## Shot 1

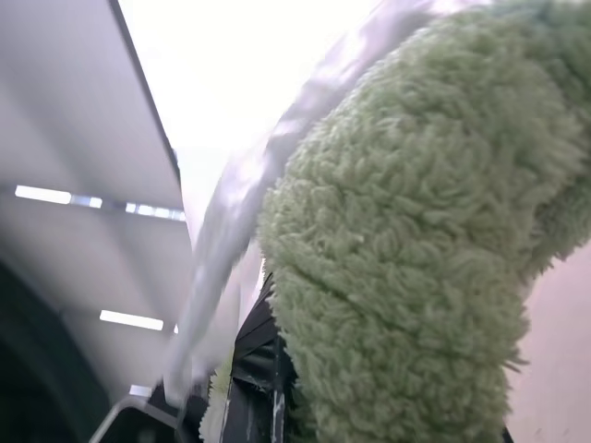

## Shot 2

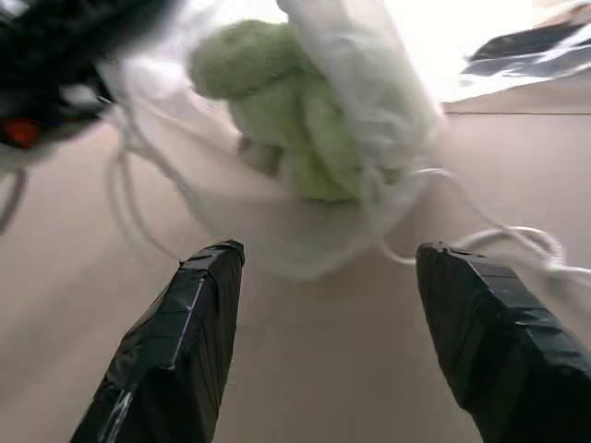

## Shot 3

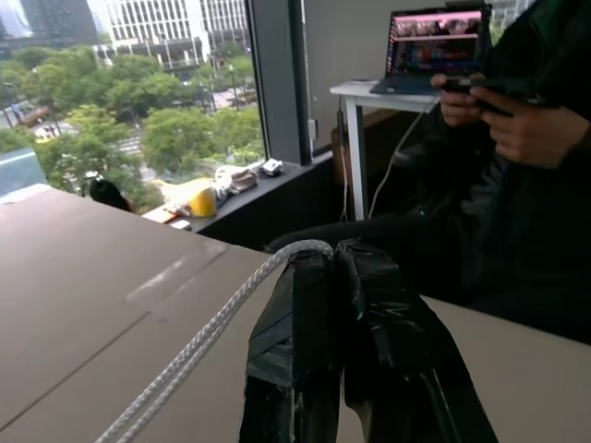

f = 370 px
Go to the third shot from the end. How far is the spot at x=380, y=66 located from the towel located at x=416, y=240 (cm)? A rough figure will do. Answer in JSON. {"estimate_cm": 3}
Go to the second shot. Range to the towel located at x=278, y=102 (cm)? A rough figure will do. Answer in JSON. {"estimate_cm": 17}
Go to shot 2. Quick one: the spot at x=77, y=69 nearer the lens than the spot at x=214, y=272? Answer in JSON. {"estimate": false}
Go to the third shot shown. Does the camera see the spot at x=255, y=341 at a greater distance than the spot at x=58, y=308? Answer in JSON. {"estimate": false}
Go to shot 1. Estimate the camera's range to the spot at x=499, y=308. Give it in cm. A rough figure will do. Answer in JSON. {"estimate_cm": 5}
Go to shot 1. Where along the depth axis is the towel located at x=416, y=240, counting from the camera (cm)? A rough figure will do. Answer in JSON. {"estimate_cm": 5}
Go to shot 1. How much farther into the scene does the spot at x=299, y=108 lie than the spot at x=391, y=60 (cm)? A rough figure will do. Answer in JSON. {"estimate_cm": 3}
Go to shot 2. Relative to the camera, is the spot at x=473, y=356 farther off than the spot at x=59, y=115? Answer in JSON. {"estimate": false}
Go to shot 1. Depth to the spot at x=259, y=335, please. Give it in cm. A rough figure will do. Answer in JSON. {"estimate_cm": 7}
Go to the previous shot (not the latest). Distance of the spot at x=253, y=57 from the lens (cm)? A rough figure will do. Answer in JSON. {"estimate_cm": 16}
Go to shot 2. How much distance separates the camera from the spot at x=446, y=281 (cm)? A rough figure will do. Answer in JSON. {"estimate_cm": 8}
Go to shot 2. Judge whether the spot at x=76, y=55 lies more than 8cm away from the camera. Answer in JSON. {"estimate": true}
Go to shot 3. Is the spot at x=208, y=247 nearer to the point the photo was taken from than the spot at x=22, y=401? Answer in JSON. {"estimate": false}
